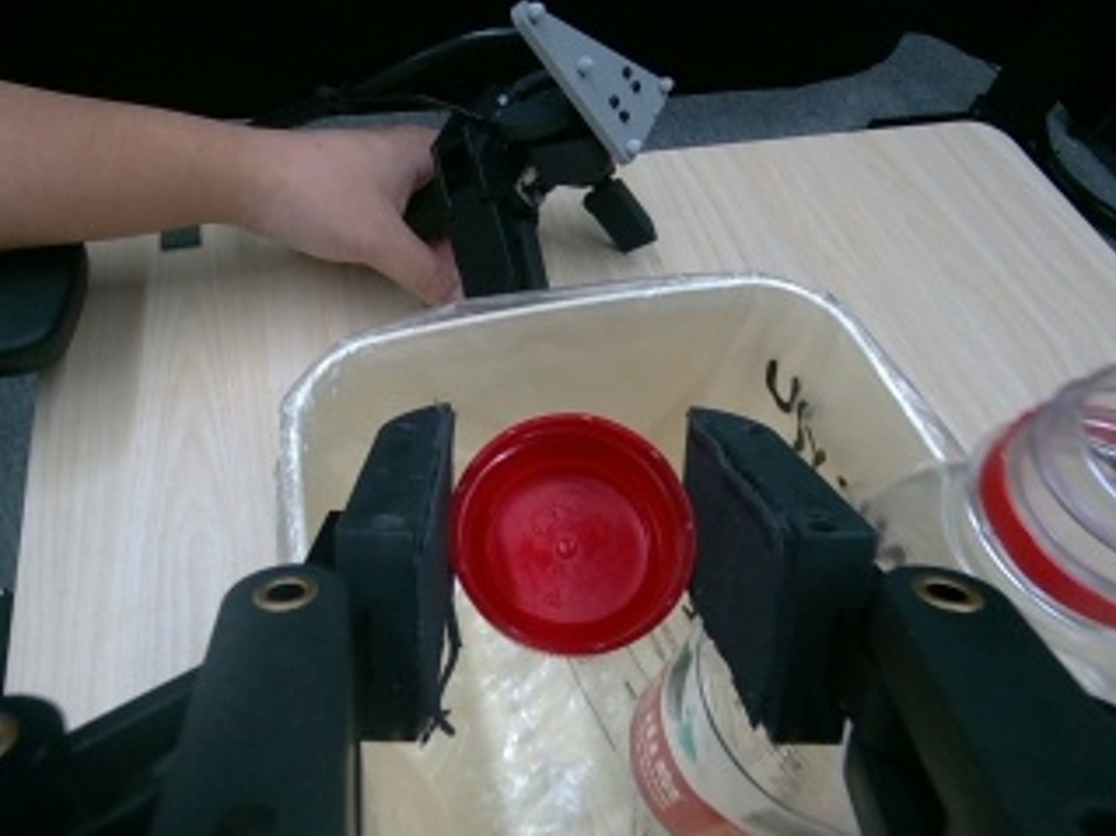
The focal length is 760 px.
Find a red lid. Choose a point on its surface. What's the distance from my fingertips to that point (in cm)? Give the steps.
Where the fingertips would meet: at (562, 460), depth ~ 11.2 cm
Red lid: at (571, 519), depth ~ 9.6 cm
Ahead = object depth - fingertip depth = 9.6 - 11.2 = -1.6 cm
Right of the fingertips ~ 0.0 cm
Down from the fingertips ~ 0.6 cm
Total distance = sqrt(ahead**2 + right**2 + down**2) = sqrt((-1.6)**2 + 0.0**2 + 0.6**2) = 1.7 cm
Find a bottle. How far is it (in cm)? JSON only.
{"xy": [1089, 512], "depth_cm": 9.1}
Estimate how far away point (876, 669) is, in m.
0.070
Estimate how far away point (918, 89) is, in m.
1.486
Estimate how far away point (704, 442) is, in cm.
9.5
